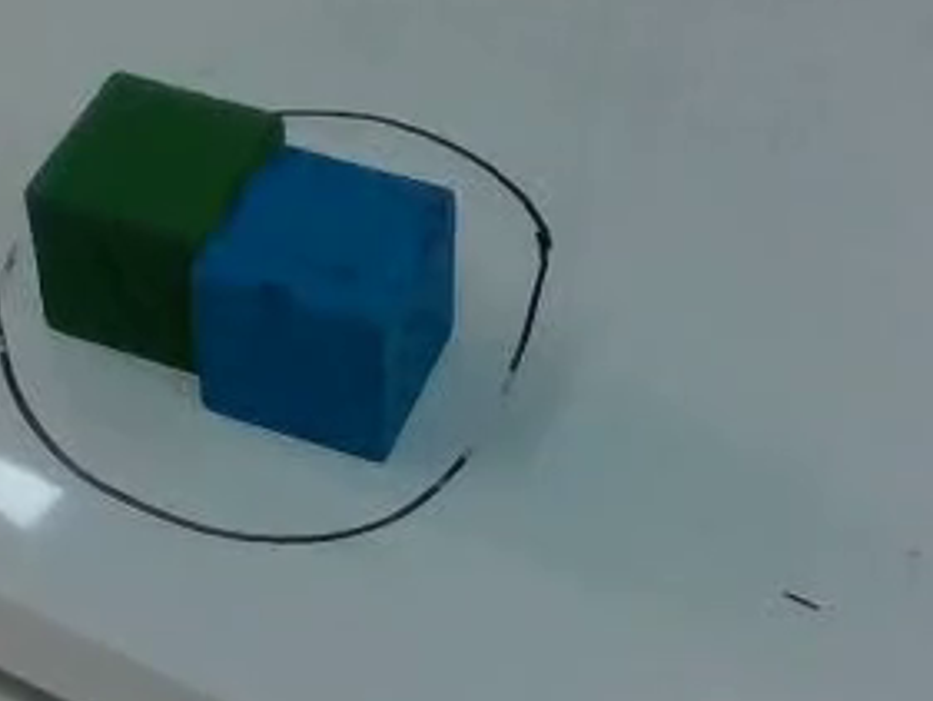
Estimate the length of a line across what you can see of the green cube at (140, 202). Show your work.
Real size ≈ 6.7 cm
Edges: (86, 338), (185, 91)
Apparent size = √((185 - 86)² + (338 - 91)²) = 266 px
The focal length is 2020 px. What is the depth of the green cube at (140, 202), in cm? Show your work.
Distance from the camera = focal length × real size / apparent size = 2020 × 6.7 / 266 = 50.9 cm
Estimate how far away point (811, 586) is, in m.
0.471
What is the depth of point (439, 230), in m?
0.483
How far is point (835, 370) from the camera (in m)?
0.516
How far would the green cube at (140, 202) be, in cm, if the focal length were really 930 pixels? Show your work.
Distance from the camera = focal length × real size / apparent size = 930 × 6.7 / 266 = 23.4 cm
